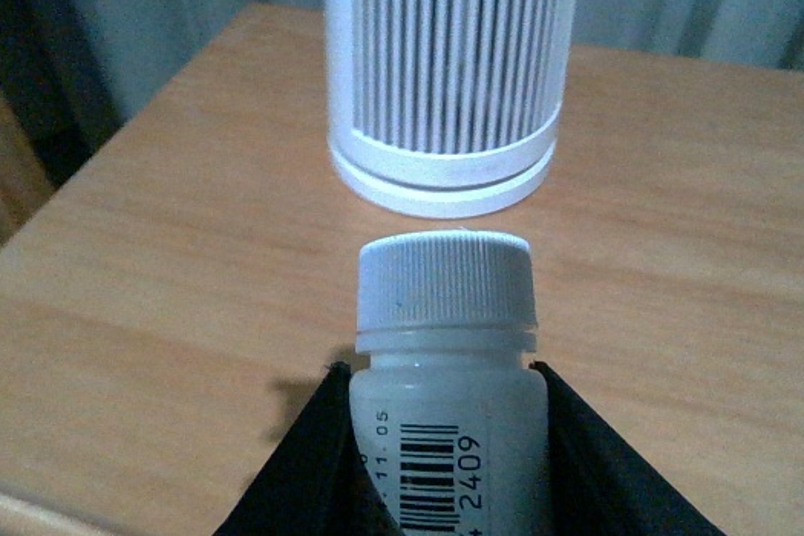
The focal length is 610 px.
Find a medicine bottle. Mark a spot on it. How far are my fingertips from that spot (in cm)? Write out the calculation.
Where the fingertips would meet: at (435, 387), depth ≈ 10.0 cm
Medicine bottle: at (446, 405), depth ≈ 7.9 cm
Ahead = object depth - fingertip depth = 7.9 - 10.0 = -2.1 cm
Right of the fingertips ≈ 0.0 cm
Down from the fingertips ≈ -0.2 cm
Total distance = √(ahead² + right² + down²) = √((-2.1)² + 0.0² + (-0.2)²) = 2.1 cm
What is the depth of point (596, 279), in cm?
27.1
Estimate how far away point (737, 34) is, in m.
0.579
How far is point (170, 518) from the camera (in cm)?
20.1
